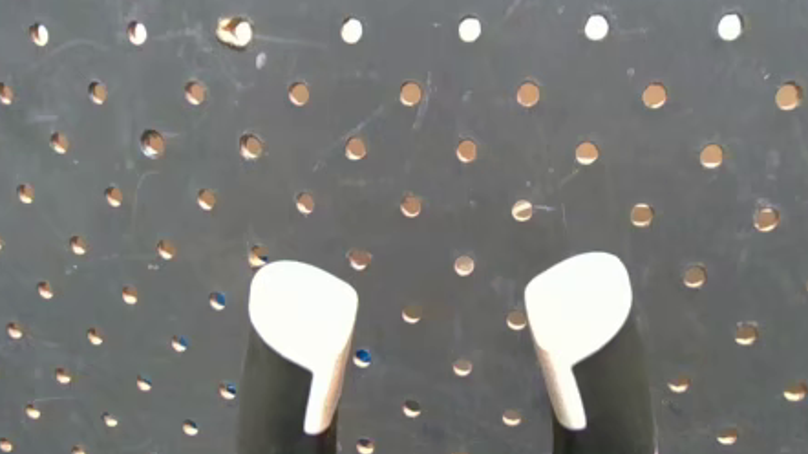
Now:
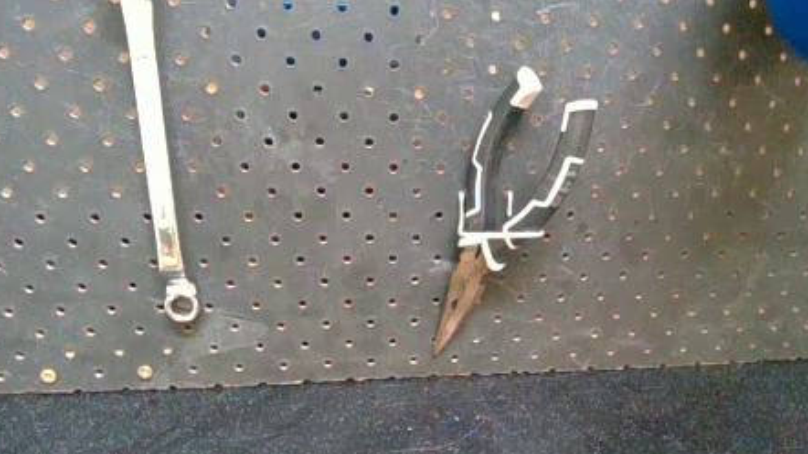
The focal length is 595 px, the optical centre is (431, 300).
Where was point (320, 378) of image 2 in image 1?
out of view
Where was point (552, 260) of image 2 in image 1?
out of view
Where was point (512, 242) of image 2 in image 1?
out of view
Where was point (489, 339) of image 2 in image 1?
out of view
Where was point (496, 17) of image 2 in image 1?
out of view
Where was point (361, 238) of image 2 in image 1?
out of view
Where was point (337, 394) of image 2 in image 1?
out of view
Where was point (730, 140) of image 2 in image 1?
out of view
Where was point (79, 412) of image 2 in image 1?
out of view
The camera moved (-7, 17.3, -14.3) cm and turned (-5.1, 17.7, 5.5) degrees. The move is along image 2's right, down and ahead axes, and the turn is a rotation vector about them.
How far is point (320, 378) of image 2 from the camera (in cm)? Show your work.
Same point in image 1: out of view, so can't triangulate
Estimated depth ≈ 36.1 cm
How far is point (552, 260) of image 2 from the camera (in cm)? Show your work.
Same point in image 1: out of view, so can't triangulate
Estimated depth ≈ 35.3 cm
